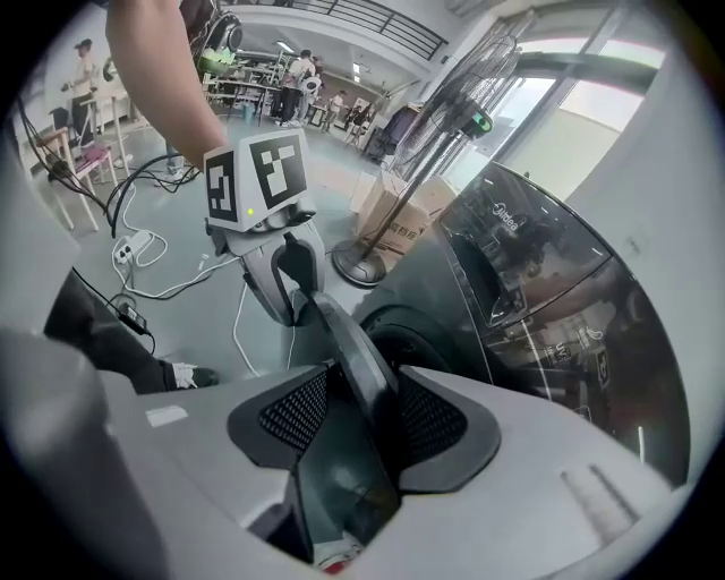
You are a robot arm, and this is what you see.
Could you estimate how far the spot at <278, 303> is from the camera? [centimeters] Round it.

16 cm

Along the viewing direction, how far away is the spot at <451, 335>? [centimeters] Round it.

18 cm

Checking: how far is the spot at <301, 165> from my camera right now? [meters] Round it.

0.12 m

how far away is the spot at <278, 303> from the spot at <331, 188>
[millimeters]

1801 mm

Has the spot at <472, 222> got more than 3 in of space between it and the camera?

Yes

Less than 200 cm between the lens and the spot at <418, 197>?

Yes

